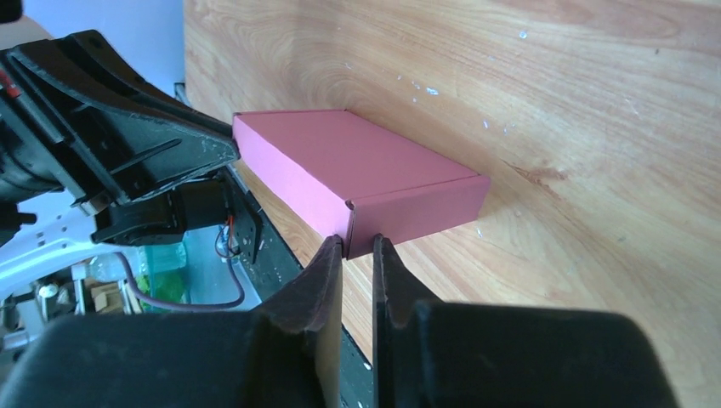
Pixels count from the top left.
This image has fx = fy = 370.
The sideways correction needed to align the end effector with the pink paper box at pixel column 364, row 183 is 1 cm right.
Moving straight along its axis, the tool tip reaches the level of the pink paper box after 2 cm.
